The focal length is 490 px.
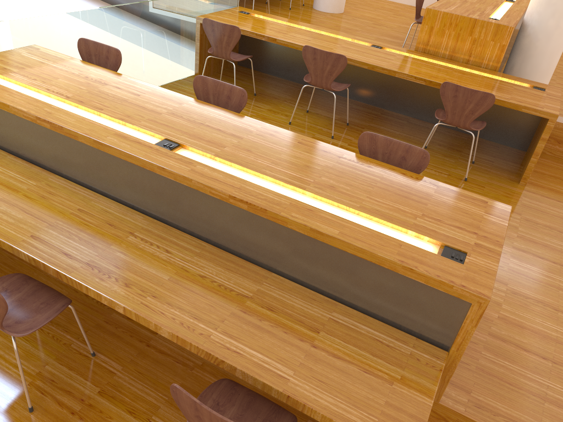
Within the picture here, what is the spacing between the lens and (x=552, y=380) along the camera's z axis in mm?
2244

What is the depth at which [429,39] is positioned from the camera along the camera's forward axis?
442 cm

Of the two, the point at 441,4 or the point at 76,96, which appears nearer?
the point at 76,96

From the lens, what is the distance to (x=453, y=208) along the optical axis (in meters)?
2.22

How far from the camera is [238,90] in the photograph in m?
2.91

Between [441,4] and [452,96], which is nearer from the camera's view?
[452,96]

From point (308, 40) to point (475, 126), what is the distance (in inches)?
64.5

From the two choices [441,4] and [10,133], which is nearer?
[10,133]

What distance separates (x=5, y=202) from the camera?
236cm

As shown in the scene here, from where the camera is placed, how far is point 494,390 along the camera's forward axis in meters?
2.15

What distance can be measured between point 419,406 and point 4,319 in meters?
1.71

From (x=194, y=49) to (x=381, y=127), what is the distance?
199cm

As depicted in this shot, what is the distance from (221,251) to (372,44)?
3.05 m

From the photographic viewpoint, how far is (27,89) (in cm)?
277

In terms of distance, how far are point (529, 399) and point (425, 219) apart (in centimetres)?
92

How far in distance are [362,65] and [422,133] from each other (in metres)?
0.91

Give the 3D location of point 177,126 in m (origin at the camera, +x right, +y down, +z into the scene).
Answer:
(-0.55, -0.45, 2.57)

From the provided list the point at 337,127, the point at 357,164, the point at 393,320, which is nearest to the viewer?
the point at 393,320

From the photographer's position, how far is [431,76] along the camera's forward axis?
3887 mm

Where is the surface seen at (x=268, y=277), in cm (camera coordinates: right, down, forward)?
(-6, 29, 215)

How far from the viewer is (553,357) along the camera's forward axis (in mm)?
2359

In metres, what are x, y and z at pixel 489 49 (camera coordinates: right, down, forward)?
(1.80, -1.40, 4.23)

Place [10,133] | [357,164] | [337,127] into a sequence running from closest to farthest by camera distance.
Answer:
[357,164], [10,133], [337,127]
